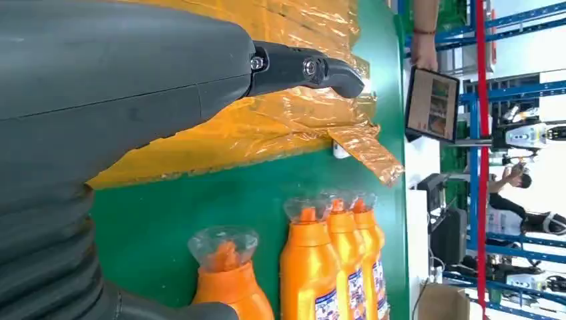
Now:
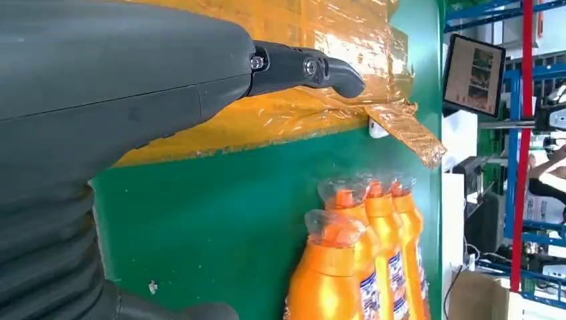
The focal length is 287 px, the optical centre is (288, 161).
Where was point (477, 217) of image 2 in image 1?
[441, 231]
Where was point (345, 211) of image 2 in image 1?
[309, 227]
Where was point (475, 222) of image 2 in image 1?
[439, 235]
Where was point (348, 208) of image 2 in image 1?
[312, 224]
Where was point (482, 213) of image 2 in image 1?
[446, 226]
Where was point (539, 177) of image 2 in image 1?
[498, 192]
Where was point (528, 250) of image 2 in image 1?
[493, 261]
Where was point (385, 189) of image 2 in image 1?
[347, 206]
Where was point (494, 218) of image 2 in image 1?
[457, 231]
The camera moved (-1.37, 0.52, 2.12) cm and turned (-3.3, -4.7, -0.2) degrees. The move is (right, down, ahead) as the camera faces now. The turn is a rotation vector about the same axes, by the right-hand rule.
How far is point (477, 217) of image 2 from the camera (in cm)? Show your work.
Same point in image 1: (441, 231)
Lens distortion: small
With the camera's turn undone = (441, 231) rotated by (3.3, 4.7, 0.2) degrees = (470, 217)
Disparity in x = 470 - 477 = -7 px, too small to triangulate
Depth ≈ 99.9 cm
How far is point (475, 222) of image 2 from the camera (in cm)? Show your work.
Same point in image 1: (439, 235)
Lens distortion: small
With the camera's turn undone = (439, 235) rotated by (3.3, 4.7, 0.2) degrees = (468, 221)
Disparity in x = 468 - 475 = -7 px, too small to triangulate
Depth ≈ 100.0 cm
